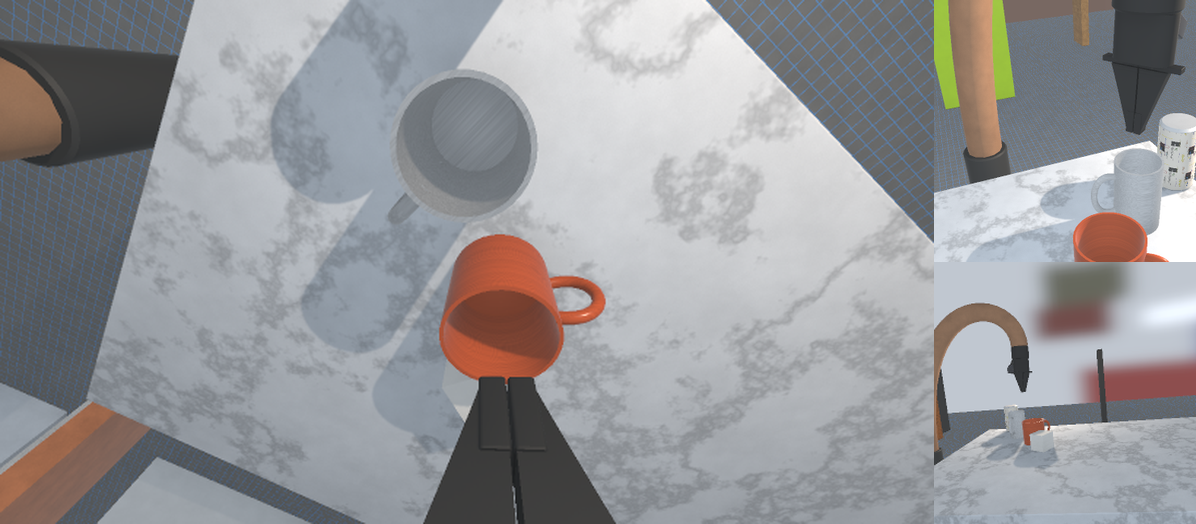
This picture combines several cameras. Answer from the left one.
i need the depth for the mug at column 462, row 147 27.1 cm
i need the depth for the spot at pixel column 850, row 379 34.8 cm
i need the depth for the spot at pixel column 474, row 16 23.6 cm
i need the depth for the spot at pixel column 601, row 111 25.6 cm
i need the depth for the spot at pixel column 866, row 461 39.9 cm
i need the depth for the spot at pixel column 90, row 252 109.1 cm
